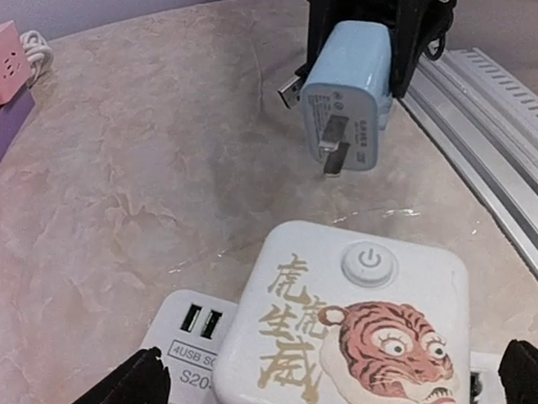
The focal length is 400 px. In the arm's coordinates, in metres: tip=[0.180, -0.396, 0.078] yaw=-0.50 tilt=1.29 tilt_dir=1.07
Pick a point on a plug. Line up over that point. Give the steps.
Plug: at (345, 92)
Going straight down, the gripper lands at: (332, 372)
Error right in the image ≈ 0.007 m
Error up in the image ≈ 0.075 m
Image right, in the arm's axes = (cos(yaw), sin(yaw)) = (cos(-0.50), sin(-0.50)) = (0.878, -0.479)
Image up, in the arm's axes = (-sin(yaw), cos(yaw)) = (0.479, 0.878)
Move = error right * image right + error up * image up = 0.007 * (0.878, -0.479) + 0.075 * (0.479, 0.878) = (0.042, 0.062) m
Goal = tip + move = (0.180, -0.396) + (0.042, 0.062) = (0.222, -0.334) m
Distance to move = sqrt(0.042^2 + 0.062^2) = 0.075 m
Lined up before the move (within 0.02 m)? 0.075 >= 0.02, so no
